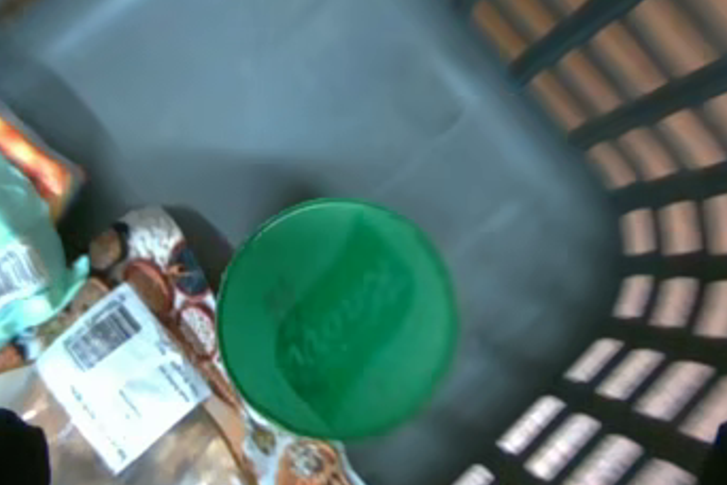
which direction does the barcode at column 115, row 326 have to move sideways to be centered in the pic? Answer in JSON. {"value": "right"}
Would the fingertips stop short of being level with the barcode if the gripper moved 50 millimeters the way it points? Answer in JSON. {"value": true}
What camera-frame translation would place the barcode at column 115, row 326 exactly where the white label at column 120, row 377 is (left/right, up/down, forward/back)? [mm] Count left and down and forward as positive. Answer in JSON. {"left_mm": -3, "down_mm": 16, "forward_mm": -5}
